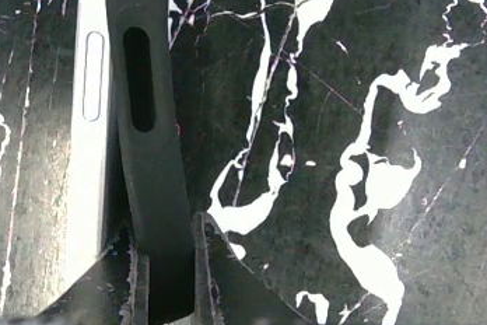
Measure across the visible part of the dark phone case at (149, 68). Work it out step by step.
Actual size ≈ 1.0 cm
Endpoints: (115, 70), (170, 67)
Size in pixels = √((170 - 115)² + (70 - 67)²) = 55 px
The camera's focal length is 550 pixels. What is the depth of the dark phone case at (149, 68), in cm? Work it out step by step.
Distance = focal length · actual size / size in pixels = 550 · 1.0 / 55 = 10.0 cm
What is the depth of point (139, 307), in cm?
9.2
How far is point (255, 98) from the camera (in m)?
0.172
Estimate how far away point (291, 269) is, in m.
0.174
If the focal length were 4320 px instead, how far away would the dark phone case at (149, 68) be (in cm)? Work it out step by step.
Distance = focal length · actual size / size in pixels = 4320 · 1.0 / 55 = 78.5 cm
